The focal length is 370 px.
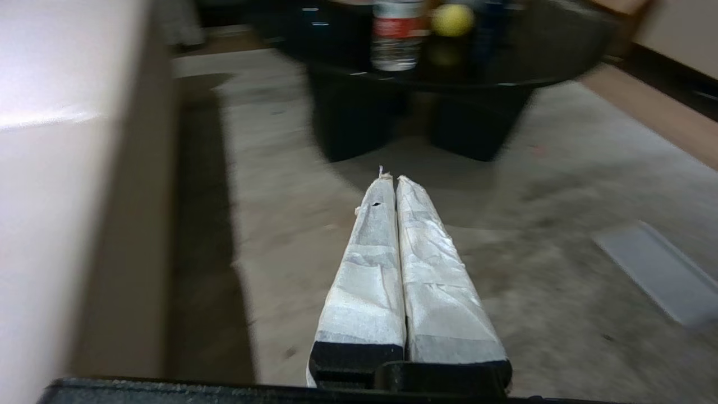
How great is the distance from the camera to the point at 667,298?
2.786 ft

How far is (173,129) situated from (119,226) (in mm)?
547

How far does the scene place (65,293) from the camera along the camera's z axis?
0.35 meters

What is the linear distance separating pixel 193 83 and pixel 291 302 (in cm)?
113.0

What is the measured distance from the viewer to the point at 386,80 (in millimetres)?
667

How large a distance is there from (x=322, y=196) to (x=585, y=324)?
723 millimetres

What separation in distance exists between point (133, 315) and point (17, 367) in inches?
6.99

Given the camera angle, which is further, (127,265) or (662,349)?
(662,349)

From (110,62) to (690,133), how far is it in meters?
1.84

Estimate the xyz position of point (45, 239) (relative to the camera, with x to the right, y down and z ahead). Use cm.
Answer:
(-33.6, 3.4, 38.9)

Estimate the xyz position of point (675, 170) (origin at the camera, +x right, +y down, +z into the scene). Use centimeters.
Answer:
(104.3, -12.4, 118.4)

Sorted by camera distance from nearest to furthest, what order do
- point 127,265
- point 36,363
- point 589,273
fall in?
1. point 36,363
2. point 127,265
3. point 589,273

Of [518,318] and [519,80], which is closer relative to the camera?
[519,80]

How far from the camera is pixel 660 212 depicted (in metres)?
1.05

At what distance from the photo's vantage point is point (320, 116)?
40.89 inches

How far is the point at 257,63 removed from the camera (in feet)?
5.34

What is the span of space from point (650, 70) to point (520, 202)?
1.31m

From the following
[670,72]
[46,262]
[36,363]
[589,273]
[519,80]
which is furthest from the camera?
[670,72]

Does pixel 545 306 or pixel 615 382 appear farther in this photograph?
pixel 545 306

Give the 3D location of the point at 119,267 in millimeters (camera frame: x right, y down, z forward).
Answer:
(-301, 74, 458)

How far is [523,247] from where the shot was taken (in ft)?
3.09

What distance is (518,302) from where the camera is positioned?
0.83m

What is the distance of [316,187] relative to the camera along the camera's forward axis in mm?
1081
